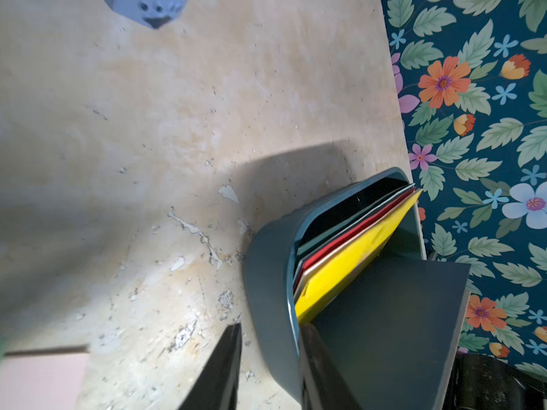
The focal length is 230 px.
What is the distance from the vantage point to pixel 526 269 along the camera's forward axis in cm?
47.7

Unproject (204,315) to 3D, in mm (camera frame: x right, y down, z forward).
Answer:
(-50, 76, 167)

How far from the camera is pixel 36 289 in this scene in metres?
0.112

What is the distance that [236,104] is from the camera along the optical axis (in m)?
0.202

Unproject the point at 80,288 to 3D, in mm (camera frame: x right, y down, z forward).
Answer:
(-104, 42, 123)

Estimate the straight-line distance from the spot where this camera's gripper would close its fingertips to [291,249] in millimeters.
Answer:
49

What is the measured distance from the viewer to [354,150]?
33.9cm

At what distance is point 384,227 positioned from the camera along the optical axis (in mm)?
217

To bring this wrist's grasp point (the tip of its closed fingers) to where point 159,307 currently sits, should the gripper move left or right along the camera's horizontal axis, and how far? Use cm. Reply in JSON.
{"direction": "left", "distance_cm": 7.4}

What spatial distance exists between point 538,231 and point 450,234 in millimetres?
141

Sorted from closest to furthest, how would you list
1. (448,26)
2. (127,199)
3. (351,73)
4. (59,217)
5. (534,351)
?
(59,217) → (127,199) → (351,73) → (448,26) → (534,351)

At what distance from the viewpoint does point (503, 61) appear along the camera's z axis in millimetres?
422

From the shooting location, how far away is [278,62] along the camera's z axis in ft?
0.797

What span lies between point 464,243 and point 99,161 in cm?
69.8

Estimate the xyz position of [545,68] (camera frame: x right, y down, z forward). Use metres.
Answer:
(0.466, -0.219, 0.393)

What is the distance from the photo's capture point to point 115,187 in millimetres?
137

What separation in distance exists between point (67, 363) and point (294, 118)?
9.82 inches

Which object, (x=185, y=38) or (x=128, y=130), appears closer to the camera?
(x=128, y=130)

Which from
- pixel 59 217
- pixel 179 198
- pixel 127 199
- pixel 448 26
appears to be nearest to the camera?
pixel 59 217

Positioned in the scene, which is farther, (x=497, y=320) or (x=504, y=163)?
(x=497, y=320)

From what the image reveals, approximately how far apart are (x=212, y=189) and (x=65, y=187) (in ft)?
0.280

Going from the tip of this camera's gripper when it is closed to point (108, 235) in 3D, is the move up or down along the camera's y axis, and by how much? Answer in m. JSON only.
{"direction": "up", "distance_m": 0.034}

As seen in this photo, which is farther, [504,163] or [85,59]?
[504,163]

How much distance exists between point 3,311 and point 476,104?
68.5 cm

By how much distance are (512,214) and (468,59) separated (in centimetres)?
30.8

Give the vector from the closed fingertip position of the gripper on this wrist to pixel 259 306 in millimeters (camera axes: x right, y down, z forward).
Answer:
(-11, 20, 75)

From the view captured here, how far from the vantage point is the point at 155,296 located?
0.483 ft
